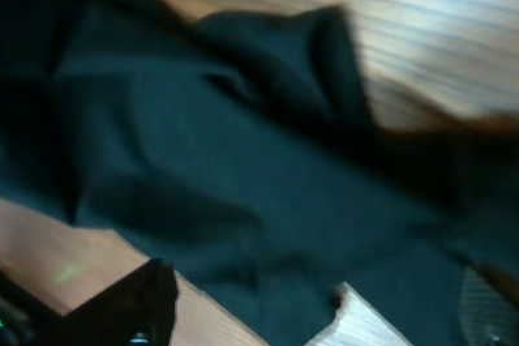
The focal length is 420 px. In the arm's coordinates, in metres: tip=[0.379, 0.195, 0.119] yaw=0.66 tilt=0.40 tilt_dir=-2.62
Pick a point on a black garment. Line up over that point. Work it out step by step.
Black garment: at (175, 131)
Spot straight below the gripper: (421, 109)
Error right in the picture ≈ -0.132 m
Error up in the picture ≈ -0.023 m
Picture right, in the arm's axes = (cos(yaw), sin(yaw)) = (cos(0.66), sin(0.66)) = (0.790, 0.613)
Picture up, in the arm's axes = (-sin(yaw), cos(yaw)) = (-0.613, 0.790)
Move = error right × picture right + error up × picture up = -0.132 × (0.790, 0.613) + (-0.023) × (-0.613, 0.790) = (-0.090, -0.099) m
Target = tip + move = (0.379, 0.195) + (-0.090, -0.099) = (0.289, 0.096) m
Length of the move = √((-0.090)² + (-0.099)²) = 0.134 m
Lined up before the move (within 0.02 m)? 0.134 ≥ 0.02, so no
